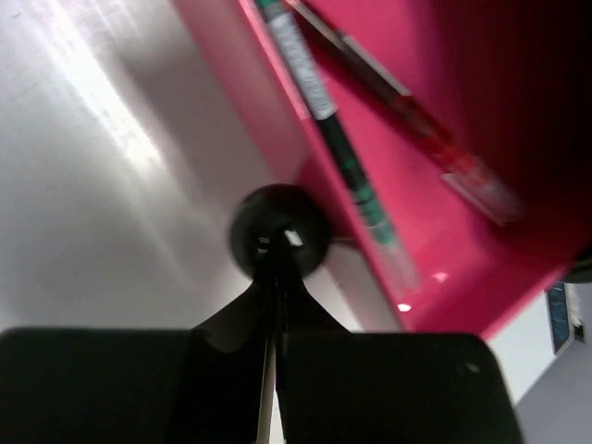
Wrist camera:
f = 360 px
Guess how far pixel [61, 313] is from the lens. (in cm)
15.8cm
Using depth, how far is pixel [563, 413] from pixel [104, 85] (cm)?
52.3cm
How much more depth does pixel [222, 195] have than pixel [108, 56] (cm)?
3.6cm
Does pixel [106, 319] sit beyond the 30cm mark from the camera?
no
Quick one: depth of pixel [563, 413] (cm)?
39.8cm
